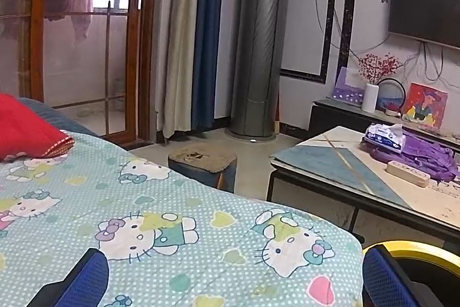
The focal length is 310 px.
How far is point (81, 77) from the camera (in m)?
1.830
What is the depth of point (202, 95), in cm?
226.8
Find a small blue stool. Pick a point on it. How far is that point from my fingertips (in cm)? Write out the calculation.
Where the fingertips would meet: at (230, 250), depth ~ 13.1 cm
Small blue stool: at (207, 164), depth ~ 142.4 cm
Ahead = object depth - fingertip depth = 142.4 - 13.1 = 129.3 cm
Right of the fingertips ~ -10.6 cm
Down from the fingertips ~ -5.4 cm
Straight-line distance = sqrt(ahead**2 + right**2 + down**2) = sqrt(129.3**2 + (-10.6)**2 + (-5.4)**2) = 129.8 cm
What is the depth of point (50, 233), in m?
0.318
